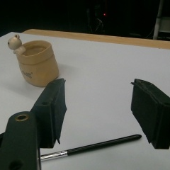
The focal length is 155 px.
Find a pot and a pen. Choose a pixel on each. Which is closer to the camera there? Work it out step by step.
Pot: at (38, 64), depth: about 29.5 cm
Pen: at (95, 147), depth: about 20.5 cm
Depths: 20.5 < 29.5
Answer: pen
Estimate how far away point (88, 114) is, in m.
0.26
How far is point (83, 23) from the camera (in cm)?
165.9
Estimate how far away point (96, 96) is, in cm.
28.8
